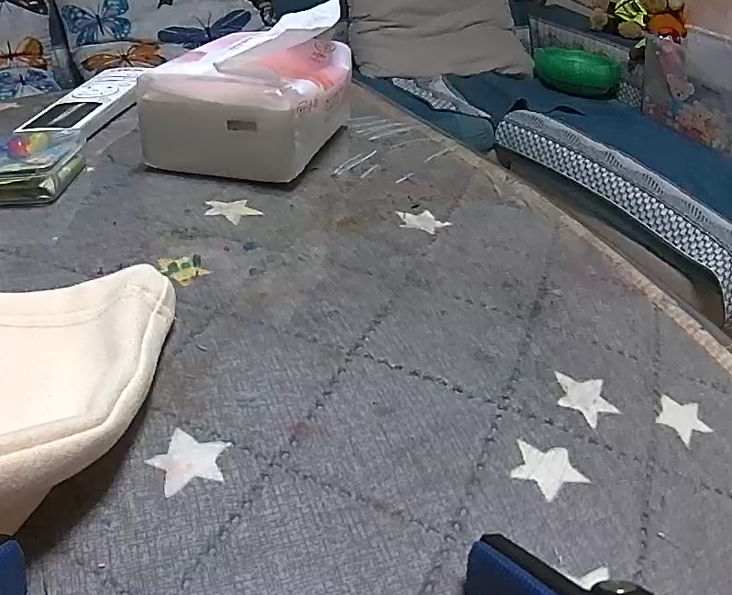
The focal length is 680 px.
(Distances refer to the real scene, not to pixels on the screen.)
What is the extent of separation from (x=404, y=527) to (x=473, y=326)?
10.0 cm

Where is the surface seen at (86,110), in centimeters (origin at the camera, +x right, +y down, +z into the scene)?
(-17.8, -12.8, 41.1)

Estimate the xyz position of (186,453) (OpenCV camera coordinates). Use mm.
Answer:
(-49, 43, 181)

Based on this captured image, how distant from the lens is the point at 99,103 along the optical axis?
1.397 ft

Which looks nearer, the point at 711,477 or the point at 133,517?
the point at 133,517

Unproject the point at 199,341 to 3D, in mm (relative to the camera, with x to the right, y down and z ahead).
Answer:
(-56, 14, 226)

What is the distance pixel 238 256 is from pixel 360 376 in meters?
0.090

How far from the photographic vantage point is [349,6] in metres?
2.055

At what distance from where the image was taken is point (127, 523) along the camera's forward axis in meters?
0.157

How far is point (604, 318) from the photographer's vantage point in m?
0.268

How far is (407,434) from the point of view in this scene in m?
0.197

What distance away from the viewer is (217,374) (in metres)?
0.212

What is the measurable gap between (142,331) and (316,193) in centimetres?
16.0

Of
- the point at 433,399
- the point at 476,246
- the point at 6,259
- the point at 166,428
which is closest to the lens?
the point at 166,428

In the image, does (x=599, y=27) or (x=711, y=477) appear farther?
(x=599, y=27)

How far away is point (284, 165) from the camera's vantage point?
1.112 ft

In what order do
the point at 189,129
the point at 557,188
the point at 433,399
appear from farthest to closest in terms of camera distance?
1. the point at 557,188
2. the point at 189,129
3. the point at 433,399

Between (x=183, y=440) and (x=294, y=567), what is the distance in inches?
2.12

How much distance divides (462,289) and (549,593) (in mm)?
178

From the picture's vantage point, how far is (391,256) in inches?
11.40

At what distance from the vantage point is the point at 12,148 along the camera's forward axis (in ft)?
1.099

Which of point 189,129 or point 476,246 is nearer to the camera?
point 476,246

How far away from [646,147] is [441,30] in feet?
2.712
